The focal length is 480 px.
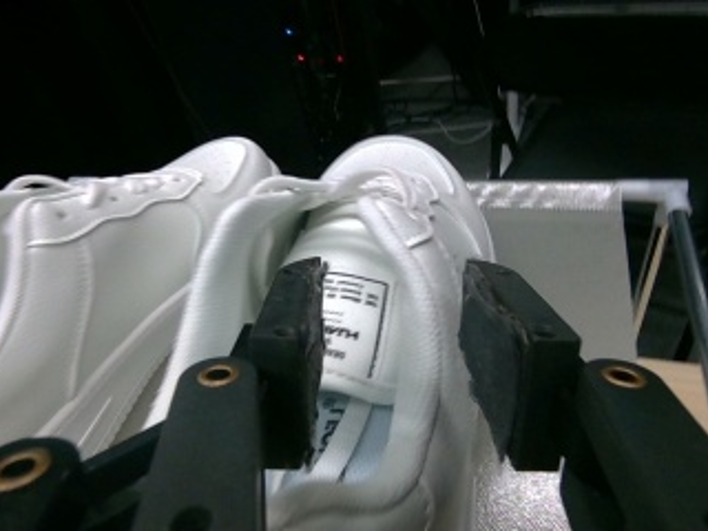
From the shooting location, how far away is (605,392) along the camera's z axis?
0.065 metres

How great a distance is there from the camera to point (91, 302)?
198 millimetres

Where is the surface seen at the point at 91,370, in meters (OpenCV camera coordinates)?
(-0.110, 0.044, 0.199)

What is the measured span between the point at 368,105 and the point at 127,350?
1546 mm

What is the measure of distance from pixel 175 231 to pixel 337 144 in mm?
1766

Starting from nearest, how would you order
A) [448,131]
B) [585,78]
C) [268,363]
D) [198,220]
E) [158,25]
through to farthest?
[268,363] → [198,220] → [585,78] → [158,25] → [448,131]

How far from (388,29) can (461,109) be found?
521 mm

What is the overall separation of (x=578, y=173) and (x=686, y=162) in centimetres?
19.0

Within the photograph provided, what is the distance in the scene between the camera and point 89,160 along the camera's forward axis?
139.5cm

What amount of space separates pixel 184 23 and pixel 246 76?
227 millimetres

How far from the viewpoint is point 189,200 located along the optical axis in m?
0.258

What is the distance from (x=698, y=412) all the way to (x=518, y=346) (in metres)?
0.380

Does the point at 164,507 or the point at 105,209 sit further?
the point at 105,209

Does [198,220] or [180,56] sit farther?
[180,56]

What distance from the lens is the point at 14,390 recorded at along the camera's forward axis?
0.171 meters

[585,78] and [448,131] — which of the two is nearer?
[585,78]

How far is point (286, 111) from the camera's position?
1.614m

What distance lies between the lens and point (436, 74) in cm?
228.7

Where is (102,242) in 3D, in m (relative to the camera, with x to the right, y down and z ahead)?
(-0.110, -0.010, 0.209)

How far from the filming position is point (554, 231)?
26.8 centimetres

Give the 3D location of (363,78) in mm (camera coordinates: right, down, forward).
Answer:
(33, -632, 1622)

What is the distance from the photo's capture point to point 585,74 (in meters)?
0.770

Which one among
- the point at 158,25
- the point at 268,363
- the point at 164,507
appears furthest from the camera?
the point at 158,25
